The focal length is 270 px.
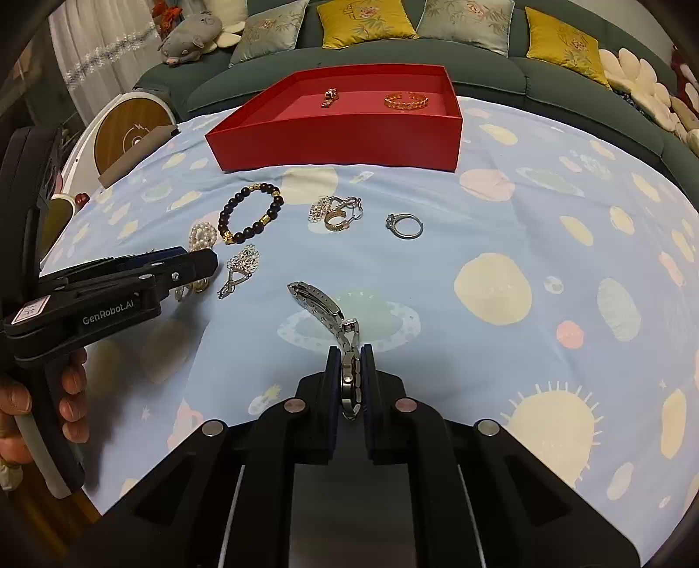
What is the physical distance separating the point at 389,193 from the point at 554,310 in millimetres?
138

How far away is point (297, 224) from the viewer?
186 millimetres

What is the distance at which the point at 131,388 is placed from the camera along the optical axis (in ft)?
0.420

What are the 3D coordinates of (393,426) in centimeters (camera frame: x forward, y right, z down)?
(7.0, 1.3, 4.2)

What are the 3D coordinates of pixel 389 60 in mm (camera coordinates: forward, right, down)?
(641, 127, -720)

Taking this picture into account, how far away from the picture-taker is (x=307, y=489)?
0.307 feet

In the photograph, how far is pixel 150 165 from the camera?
0.339m

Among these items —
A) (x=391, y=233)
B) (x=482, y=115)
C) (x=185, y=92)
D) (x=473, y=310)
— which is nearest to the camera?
(x=473, y=310)

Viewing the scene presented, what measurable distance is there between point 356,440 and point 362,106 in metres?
0.365

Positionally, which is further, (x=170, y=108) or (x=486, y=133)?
(x=170, y=108)

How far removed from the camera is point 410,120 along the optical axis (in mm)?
169

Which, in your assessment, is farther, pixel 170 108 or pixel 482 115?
pixel 170 108

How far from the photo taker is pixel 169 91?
2.687 feet

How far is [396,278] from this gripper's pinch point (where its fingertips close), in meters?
0.051

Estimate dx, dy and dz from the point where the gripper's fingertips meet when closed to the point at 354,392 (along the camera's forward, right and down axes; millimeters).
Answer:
(-19, 1, 10)

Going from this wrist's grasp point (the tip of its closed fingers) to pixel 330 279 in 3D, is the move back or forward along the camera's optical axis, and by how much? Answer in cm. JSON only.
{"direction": "forward", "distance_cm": 2.7}

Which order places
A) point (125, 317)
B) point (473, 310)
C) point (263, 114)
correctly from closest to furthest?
point (125, 317) < point (473, 310) < point (263, 114)

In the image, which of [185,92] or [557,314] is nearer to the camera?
[557,314]

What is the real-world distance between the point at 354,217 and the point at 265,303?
0.082 m

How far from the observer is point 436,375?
117 millimetres

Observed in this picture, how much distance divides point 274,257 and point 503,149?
0.792 ft

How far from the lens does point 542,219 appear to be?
6.28 inches

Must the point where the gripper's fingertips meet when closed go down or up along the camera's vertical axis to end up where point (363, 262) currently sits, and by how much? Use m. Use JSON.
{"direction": "up", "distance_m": 0.049}

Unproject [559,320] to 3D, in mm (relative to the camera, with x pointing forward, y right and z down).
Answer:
(118, 120, 21)

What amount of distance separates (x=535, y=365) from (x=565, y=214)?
136 mm

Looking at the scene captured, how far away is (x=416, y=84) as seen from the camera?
12.38 inches

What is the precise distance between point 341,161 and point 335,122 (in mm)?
40
